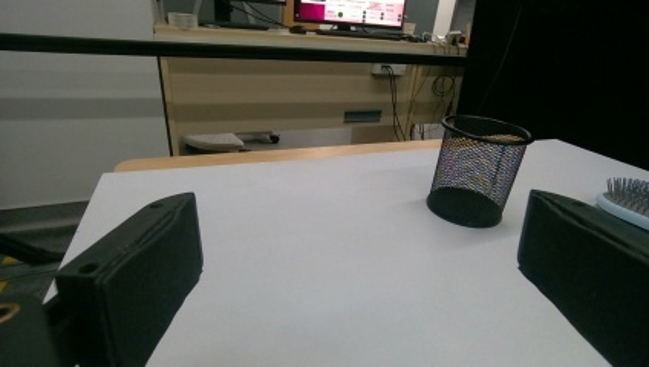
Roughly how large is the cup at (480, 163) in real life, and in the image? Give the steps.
Physical size ~ 12.4 cm
Edges: (468, 225), (489, 118)
Apparent size = sqrt((489 - 468)**2 + (225 - 118)**2) = 109 px
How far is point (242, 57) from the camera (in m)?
1.070
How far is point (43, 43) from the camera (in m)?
0.861
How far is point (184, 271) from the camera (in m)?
0.081
